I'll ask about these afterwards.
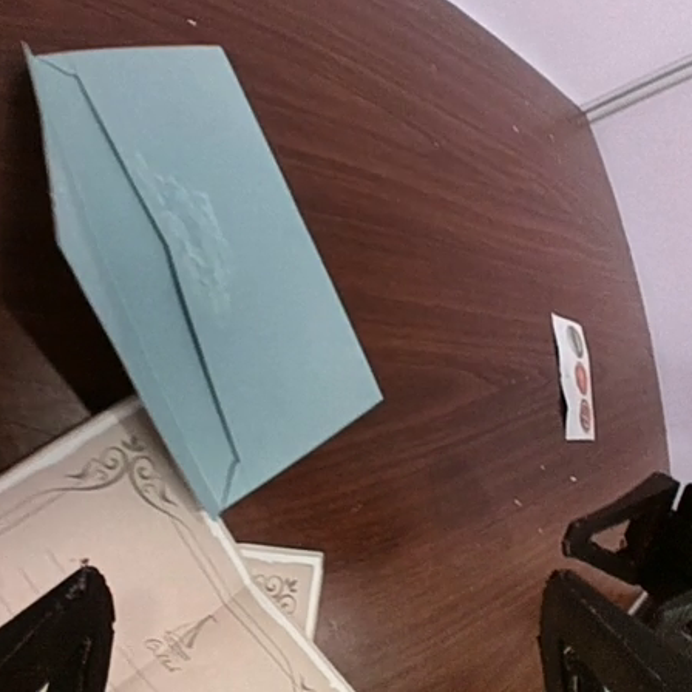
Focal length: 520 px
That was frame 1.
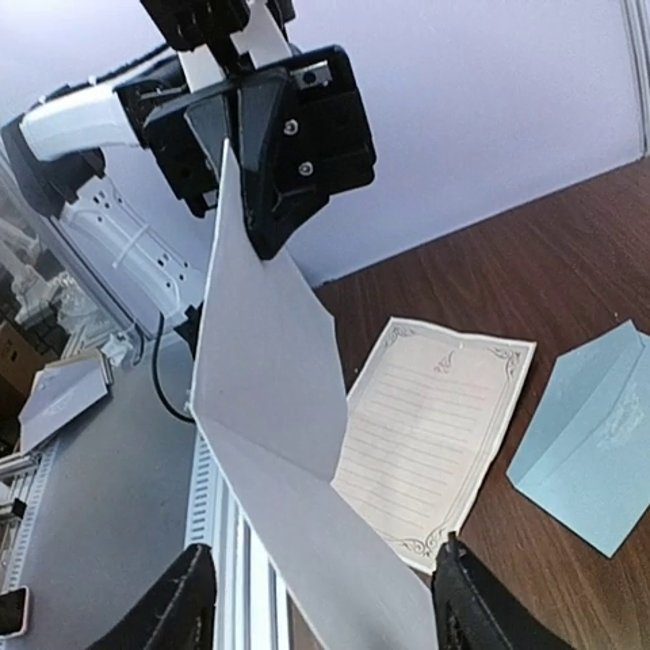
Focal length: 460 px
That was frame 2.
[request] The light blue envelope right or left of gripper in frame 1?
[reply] Left.
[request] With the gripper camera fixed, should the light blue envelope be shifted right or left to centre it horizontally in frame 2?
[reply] Left.
